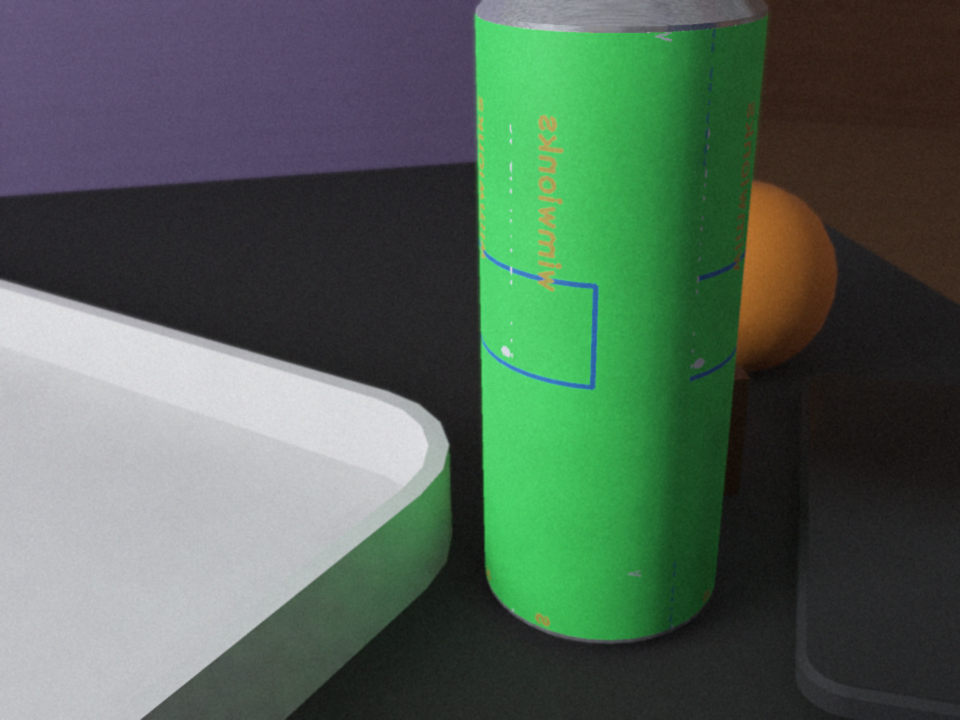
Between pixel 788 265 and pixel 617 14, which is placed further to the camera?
pixel 788 265

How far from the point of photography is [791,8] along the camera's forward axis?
3.17 m

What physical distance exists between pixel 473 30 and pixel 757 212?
0.29 metres

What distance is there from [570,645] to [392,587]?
0.135 ft

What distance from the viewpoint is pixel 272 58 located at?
0.55 meters

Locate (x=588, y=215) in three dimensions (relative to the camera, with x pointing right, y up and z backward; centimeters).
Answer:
(1.9, 2.5, -18.7)

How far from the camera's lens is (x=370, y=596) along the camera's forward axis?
231mm

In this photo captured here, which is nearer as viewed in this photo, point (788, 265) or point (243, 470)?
point (243, 470)

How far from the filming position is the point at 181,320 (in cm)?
40.0

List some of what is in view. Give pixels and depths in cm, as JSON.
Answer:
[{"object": "can", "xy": [611, 300], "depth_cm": 19.3}]

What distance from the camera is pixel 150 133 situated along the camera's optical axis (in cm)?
55.6

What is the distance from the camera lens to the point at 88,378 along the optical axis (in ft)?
1.15

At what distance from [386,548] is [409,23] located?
0.39 m

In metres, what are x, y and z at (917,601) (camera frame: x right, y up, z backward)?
(0.094, -0.052, -0.231)

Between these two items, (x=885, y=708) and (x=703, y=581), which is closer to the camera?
(x=885, y=708)

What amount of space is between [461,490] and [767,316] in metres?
0.11

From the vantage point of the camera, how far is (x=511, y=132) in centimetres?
19.0

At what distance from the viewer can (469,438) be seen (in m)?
0.32
